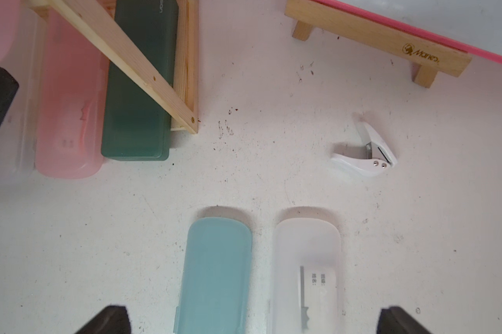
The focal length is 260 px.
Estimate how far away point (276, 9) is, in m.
0.35
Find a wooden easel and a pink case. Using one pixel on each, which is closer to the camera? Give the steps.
Wooden easel: pixel (437, 57), depth ≈ 26.2 cm
Pink case: pixel (69, 157), depth ≈ 30.4 cm
Compare the depths: 26.2 < 30.4
Closer: wooden easel
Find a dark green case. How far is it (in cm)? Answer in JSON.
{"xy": [137, 122], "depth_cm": 29.2}
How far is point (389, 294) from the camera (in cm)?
28.5
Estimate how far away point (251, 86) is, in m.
0.34
